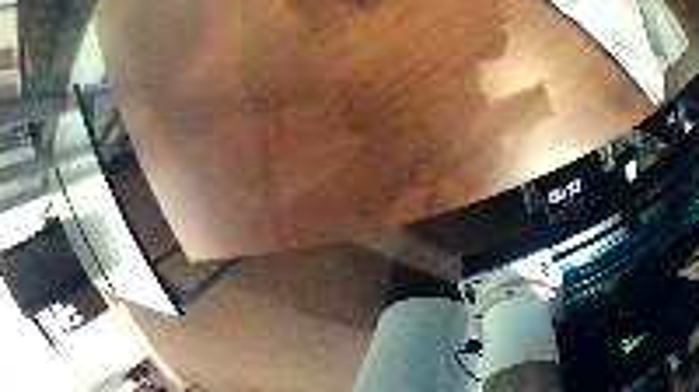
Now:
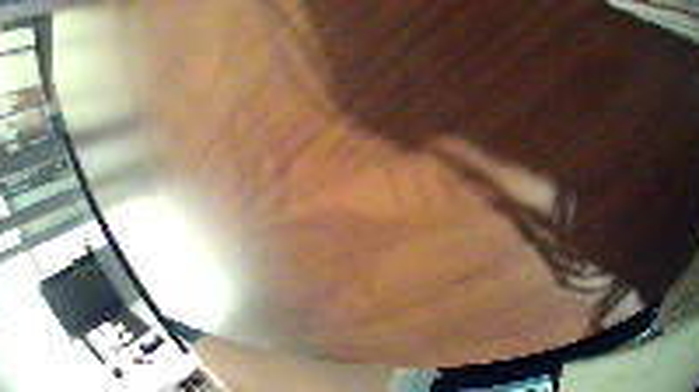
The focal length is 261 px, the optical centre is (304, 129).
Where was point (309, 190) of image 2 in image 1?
[444, 81]
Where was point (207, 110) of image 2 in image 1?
[383, 38]
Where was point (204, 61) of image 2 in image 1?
[389, 11]
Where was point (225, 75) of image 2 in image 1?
[404, 21]
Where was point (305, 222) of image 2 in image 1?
[437, 99]
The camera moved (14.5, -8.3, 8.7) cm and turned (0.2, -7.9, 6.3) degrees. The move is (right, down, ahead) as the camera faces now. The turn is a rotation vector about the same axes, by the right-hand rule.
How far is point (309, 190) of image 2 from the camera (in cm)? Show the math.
Match in image 1: (444, 81)
Lens distortion: too large to triangulate
Depth by eye ≈ 10.8 cm
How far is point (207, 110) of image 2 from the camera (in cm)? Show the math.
Match in image 1: (383, 38)
Lens distortion: small
Corrected for the turn = (383, 38) rotated by (-0.2, 7.9, -6.3) degrees = (413, 24)
Disparity in x = 413 - 207 = 206 px
Pixels from centre = 413 - 304 = 109 px
Depth = (focal length × move right - pixels from centre × move ahead) / disparity = (261 × 14.5 - 109 × 8.7) / 206 = (3784.5 - 948.3) / 206 = 2836.2 / 206 = 13.8 cm
